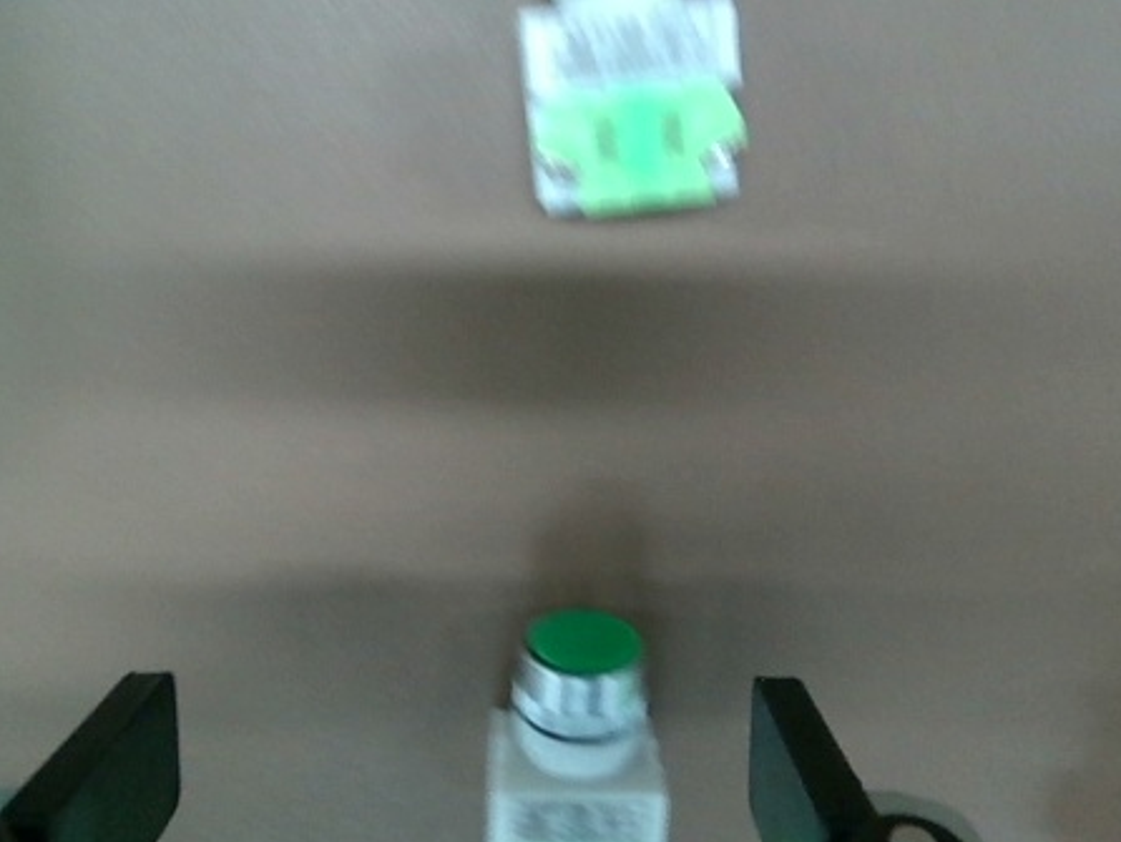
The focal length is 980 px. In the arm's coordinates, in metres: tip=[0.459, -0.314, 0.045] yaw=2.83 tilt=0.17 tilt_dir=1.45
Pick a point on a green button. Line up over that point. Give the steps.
Green button: pixel (579, 639)
Where the gripper would land: (472, 544)
Gap right in the image ~ 0.022 m
Gap up in the image ~ -0.017 m
Image right, in the arm's axes = (cos(yaw), sin(yaw)) = (cos(2.83), sin(2.83)) = (-0.952, 0.307)
Image up, in the arm's axes = (-sin(yaw), cos(yaw)) = (-0.307, -0.952)
Move = gap right * image right + gap up * image up = 0.022 * (-0.952, 0.307) + (-0.017) * (-0.307, -0.952) = (-0.016, 0.023) m
Goal = tip + move = (0.459, -0.314) + (-0.016, 0.023) = (0.443, -0.291) m
Length of the move = sqrt((-0.016)**2 + 0.023**2) = 0.028 m
Lined up before moving (within 0.02 m)? 0.028 >= 0.02, so no
